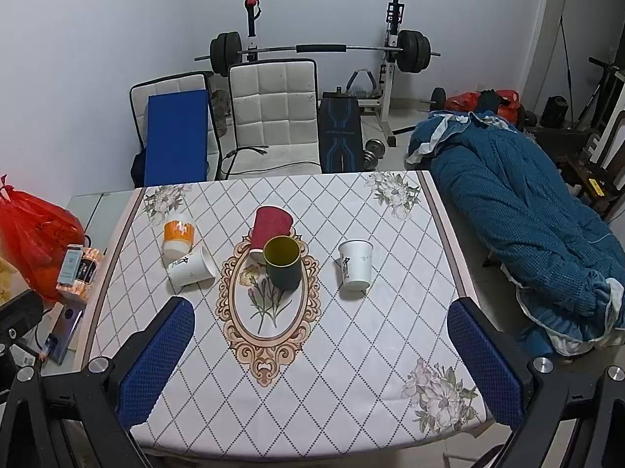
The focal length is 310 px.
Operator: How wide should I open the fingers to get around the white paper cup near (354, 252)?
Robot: 6.4 centimetres
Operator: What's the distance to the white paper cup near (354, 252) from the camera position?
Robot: 61.5 centimetres
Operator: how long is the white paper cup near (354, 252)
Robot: 10.2 centimetres
